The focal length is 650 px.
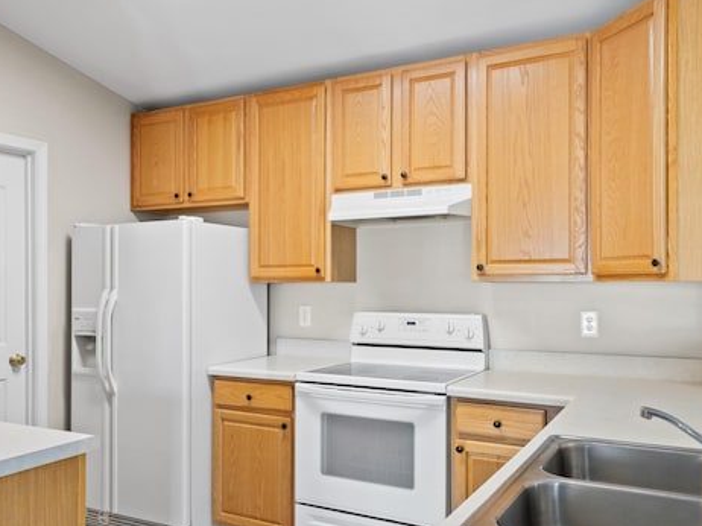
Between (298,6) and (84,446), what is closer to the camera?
(84,446)

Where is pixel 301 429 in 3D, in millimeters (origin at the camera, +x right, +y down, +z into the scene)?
(-218, 734, 2856)

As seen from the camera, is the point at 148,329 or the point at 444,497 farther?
the point at 148,329

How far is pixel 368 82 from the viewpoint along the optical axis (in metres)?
3.06

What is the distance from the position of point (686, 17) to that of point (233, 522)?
2781 mm

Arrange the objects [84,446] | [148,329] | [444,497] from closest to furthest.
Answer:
[84,446] → [444,497] → [148,329]

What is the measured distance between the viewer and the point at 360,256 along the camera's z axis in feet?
11.1

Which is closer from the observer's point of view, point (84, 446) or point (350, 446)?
point (84, 446)

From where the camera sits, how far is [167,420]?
3038 millimetres

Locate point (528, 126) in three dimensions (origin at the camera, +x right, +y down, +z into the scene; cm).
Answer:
(73, -56, 270)

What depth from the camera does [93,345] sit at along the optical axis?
3.30 metres

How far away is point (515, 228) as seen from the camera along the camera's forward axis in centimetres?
272

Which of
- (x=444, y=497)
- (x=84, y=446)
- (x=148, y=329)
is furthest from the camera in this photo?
(x=148, y=329)

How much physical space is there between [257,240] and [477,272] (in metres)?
1.17

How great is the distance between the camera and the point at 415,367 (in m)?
3.10

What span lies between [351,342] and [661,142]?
1714mm

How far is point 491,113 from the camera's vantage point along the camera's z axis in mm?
2781

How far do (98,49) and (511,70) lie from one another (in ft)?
6.74

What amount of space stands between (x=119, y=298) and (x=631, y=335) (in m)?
2.38

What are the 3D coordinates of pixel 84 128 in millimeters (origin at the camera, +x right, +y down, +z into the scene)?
(-1450, -730, 3556)

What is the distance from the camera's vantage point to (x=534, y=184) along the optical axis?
2681 mm

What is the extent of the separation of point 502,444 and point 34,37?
9.60 ft

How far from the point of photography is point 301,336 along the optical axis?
357 centimetres
